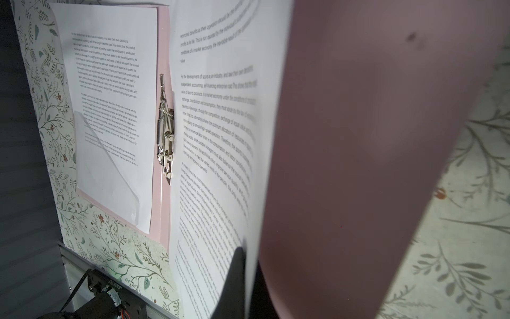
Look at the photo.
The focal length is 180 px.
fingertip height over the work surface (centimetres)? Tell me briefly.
To bring its tips level with the work surface, the hand must descend 9.3 centimeters.
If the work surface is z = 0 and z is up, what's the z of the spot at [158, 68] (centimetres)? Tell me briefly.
Relative to the work surface, the height of the spot at [158, 68] is 0.0 centimeters.
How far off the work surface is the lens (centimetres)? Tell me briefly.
The lens's height over the work surface is 16.6 centimeters.
